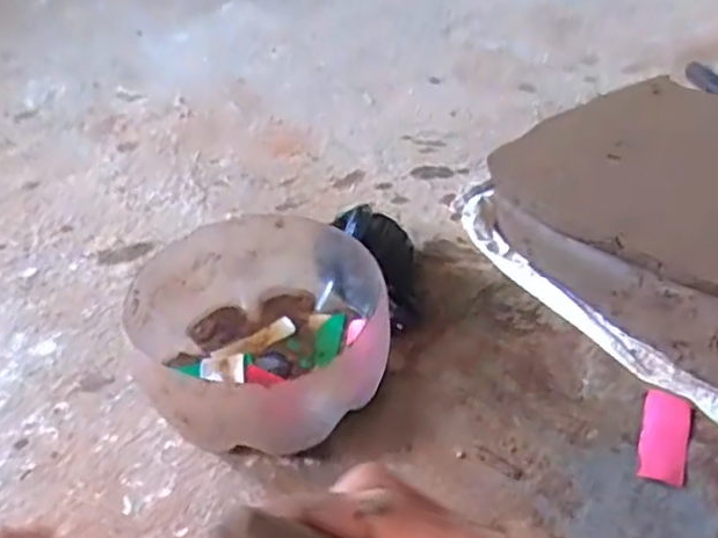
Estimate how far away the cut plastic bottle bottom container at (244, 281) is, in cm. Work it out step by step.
Edges: (123, 334), (389, 334)
Physical span: about 26.8 cm
Span in pixels = 389 - 123 = 266 px
Focal length: about 740 px
Depth = focal length * physical span / span in pixels = 740 * 26.8 / 266 = 74.6 cm
